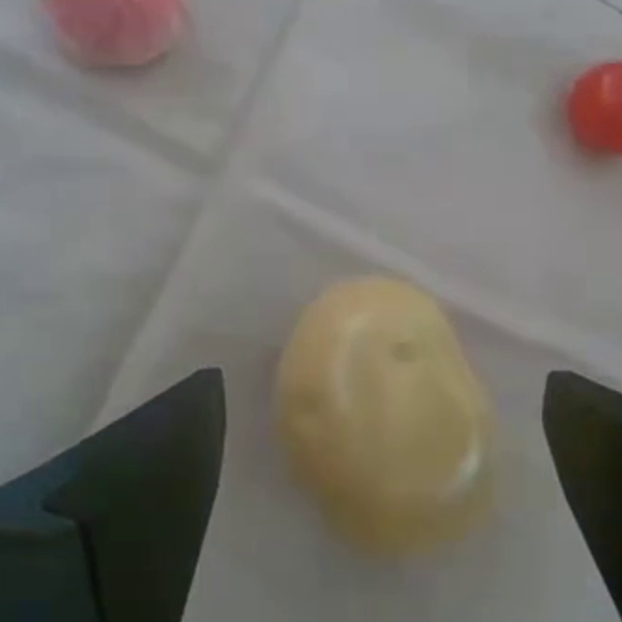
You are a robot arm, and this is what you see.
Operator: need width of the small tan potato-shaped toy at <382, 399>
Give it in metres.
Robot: 0.041 metres
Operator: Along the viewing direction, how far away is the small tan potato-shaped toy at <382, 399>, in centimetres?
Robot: 11.6 centimetres
